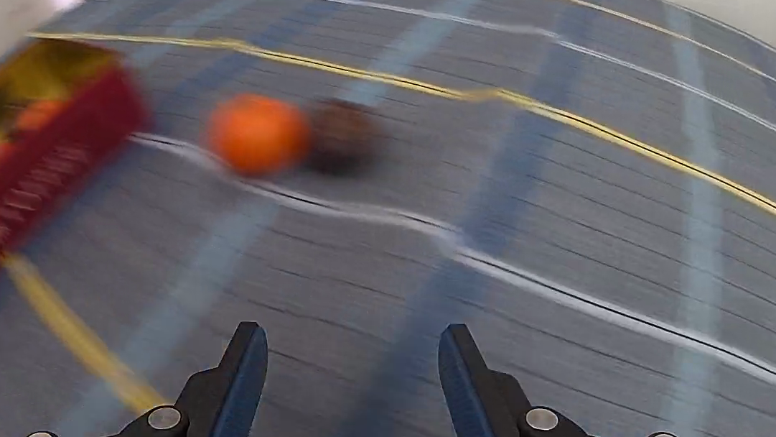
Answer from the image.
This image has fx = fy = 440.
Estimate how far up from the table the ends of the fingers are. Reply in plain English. The fingertips are 23 mm off the table.
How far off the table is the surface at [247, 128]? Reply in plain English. Measured up from the table, the surface at [247, 128] is at 28 mm.
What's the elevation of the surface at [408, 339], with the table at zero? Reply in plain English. The surface at [408, 339] is 0 mm above the table.
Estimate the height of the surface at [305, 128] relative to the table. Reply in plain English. The surface at [305, 128] is 21 mm above the table.
